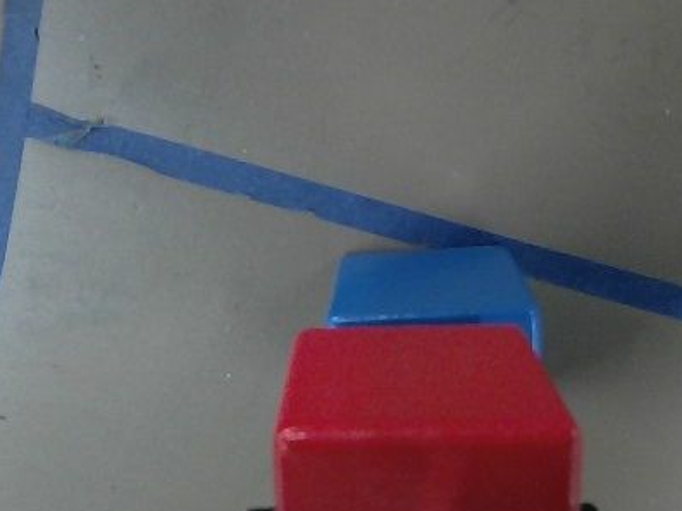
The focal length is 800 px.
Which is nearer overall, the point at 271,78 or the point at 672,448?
the point at 271,78

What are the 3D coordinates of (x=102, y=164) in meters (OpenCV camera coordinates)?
(-0.067, -0.026, 0.226)

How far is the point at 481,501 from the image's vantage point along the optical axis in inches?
5.05

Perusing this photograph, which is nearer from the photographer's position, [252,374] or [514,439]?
[514,439]

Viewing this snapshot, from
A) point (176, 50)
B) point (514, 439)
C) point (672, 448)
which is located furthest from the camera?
point (672, 448)

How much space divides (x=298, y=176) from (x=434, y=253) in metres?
0.044

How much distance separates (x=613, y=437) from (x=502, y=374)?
116 millimetres

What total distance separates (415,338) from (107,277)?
112 mm

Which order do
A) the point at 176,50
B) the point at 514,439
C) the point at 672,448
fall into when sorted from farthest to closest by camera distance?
the point at 672,448
the point at 176,50
the point at 514,439

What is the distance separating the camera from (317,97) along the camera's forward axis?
8.57 inches

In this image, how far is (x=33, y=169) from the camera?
0.228 meters

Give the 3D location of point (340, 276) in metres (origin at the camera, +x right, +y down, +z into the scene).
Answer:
(0.000, 0.005, 0.212)

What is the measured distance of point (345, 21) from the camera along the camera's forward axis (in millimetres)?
212

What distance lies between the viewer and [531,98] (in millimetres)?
214

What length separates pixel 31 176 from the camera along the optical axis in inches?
9.00

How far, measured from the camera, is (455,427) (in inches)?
5.02

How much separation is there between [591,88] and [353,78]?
0.064m

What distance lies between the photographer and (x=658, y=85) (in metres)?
0.212

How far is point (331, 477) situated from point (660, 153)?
0.460 feet

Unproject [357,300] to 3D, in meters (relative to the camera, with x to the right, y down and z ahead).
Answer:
(0.004, 0.011, 0.192)

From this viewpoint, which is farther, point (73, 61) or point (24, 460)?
point (24, 460)

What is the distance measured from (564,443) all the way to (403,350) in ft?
0.133

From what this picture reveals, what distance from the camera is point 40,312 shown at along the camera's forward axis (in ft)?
0.789
